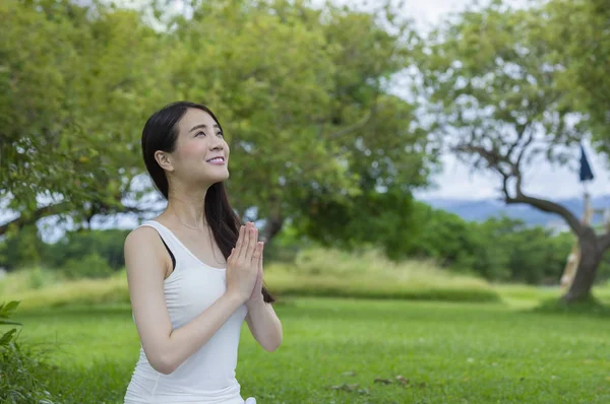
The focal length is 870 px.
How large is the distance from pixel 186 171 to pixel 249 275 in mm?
446

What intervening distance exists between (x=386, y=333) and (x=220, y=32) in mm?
8330

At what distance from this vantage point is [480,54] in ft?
76.2

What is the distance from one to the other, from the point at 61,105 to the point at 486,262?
3482cm

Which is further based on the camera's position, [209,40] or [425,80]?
[425,80]

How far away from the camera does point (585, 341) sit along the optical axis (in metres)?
13.7

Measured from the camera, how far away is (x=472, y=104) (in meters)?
24.2

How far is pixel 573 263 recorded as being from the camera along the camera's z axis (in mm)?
38781

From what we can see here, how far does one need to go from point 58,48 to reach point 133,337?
23.1 feet

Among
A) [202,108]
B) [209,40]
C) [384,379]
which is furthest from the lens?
[209,40]

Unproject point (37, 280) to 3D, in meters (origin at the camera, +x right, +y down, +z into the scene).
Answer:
(-9.55, 2.81, 30.94)

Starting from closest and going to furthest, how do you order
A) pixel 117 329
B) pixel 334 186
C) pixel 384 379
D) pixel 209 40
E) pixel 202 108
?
pixel 202 108 < pixel 384 379 < pixel 117 329 < pixel 209 40 < pixel 334 186

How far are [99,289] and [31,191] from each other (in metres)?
22.1

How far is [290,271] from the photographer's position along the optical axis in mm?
33562

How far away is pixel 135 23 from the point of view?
860 inches

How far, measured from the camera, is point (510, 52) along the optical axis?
934 inches

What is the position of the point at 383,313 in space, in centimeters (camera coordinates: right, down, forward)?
(196, 277, 2162)

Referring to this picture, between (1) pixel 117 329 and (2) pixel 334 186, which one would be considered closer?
(1) pixel 117 329

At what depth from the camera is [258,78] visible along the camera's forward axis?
64.3 ft

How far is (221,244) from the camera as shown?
305cm

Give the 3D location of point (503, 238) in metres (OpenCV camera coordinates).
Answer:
(11.41, 2.07, 49.81)

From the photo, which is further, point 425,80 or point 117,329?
point 425,80

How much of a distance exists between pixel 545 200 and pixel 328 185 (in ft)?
20.0
